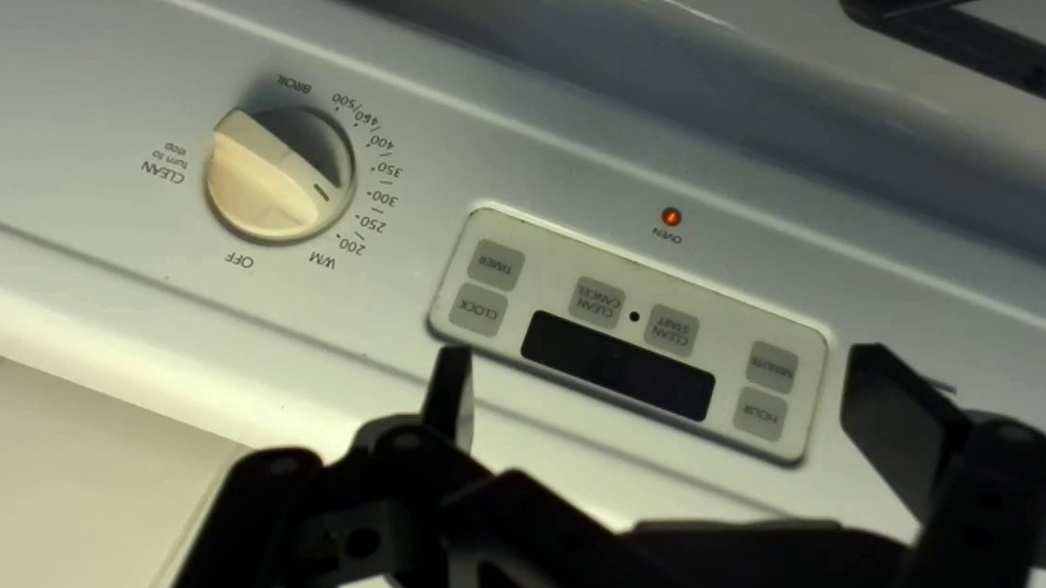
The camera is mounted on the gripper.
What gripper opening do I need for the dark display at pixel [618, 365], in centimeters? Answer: 1.9 cm.
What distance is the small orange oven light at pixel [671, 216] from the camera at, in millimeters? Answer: 269 mm.
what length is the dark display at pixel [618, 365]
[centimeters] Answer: 7.1 cm.
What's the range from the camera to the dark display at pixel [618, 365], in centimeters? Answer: 25.4 cm.
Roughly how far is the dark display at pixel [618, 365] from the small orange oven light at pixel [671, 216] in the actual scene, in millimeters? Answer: 62 mm.
